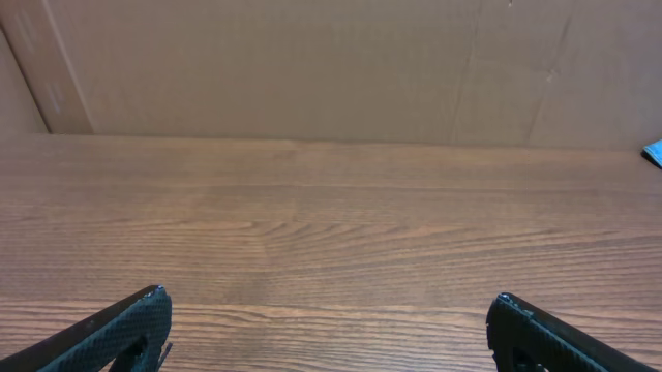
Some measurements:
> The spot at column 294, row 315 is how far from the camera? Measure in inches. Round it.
11 in
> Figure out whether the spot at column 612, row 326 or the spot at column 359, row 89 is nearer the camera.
The spot at column 612, row 326
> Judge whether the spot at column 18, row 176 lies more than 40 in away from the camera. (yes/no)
No
